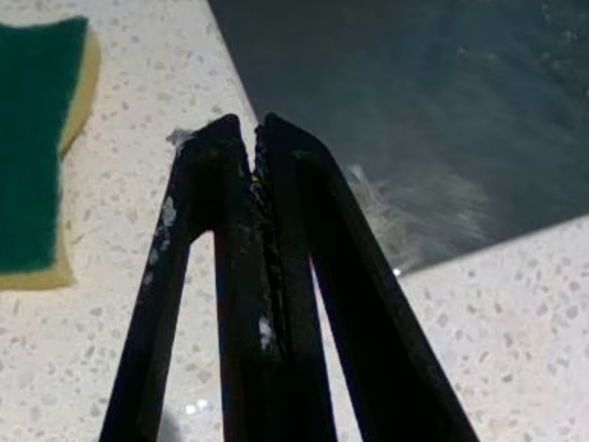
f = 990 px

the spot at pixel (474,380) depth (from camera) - 32 cm
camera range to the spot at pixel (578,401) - 32 cm
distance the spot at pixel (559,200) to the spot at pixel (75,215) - 35 cm
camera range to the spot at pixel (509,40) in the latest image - 65 cm
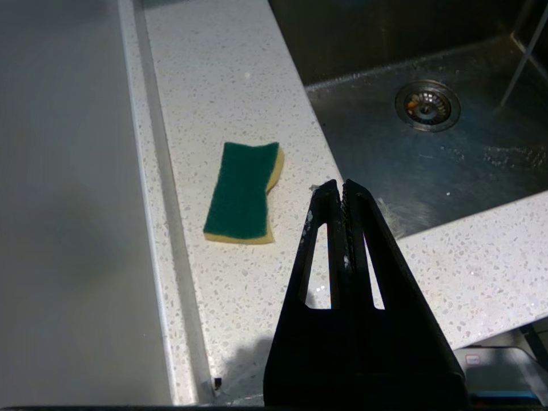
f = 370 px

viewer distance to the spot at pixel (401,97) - 67 cm
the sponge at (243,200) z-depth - 36 cm
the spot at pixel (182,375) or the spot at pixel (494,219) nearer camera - The spot at pixel (182,375)
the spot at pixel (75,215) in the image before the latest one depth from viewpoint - 35 cm
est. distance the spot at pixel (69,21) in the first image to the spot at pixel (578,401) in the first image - 23 cm
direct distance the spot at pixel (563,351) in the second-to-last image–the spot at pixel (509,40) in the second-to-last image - 36 cm
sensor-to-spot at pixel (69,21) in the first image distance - 39 cm
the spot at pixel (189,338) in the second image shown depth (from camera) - 27 cm
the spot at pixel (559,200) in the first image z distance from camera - 60 cm
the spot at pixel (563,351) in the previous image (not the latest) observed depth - 33 cm
